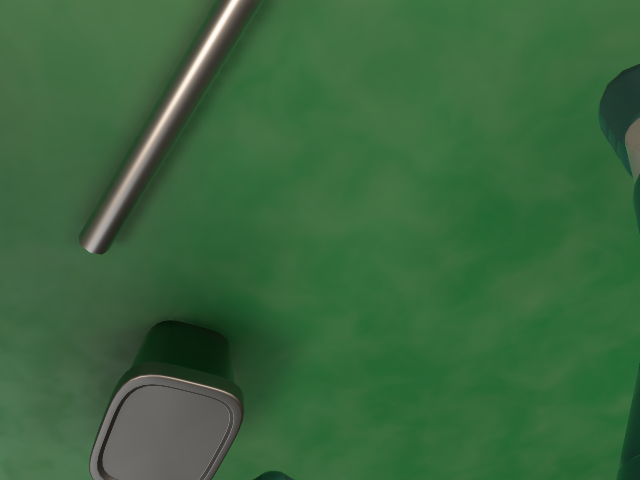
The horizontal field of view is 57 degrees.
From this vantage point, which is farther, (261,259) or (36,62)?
(261,259)

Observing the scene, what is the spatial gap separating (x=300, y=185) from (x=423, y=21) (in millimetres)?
95

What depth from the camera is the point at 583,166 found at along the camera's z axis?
0.30 meters

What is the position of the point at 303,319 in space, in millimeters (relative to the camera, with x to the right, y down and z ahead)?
(-10, 46, 345)

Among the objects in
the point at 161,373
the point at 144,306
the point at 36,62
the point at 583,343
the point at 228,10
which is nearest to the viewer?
the point at 228,10

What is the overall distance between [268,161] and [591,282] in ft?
0.66

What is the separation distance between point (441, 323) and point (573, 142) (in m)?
0.13

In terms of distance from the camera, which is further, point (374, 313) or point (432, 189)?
point (374, 313)

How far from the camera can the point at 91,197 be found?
29.2cm

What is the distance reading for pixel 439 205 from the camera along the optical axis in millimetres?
307

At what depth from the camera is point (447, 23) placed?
256 mm

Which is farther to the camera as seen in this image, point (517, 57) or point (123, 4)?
point (517, 57)

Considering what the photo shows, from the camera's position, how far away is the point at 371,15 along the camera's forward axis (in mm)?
252

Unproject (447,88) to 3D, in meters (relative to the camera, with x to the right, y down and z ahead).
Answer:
(0.058, -0.069, 0.272)

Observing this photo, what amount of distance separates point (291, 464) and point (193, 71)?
291mm

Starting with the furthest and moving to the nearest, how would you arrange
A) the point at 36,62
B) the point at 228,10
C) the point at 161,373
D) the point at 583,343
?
the point at 583,343 → the point at 161,373 → the point at 36,62 → the point at 228,10

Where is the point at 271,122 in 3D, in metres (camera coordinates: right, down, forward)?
(-0.023, -0.055, 0.276)

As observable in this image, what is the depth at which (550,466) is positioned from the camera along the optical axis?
44.2cm

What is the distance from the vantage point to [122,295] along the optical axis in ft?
1.07

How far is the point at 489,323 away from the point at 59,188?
9.84 inches

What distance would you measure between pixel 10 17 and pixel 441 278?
0.24 metres

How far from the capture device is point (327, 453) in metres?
0.42

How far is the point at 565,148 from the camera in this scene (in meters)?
0.29
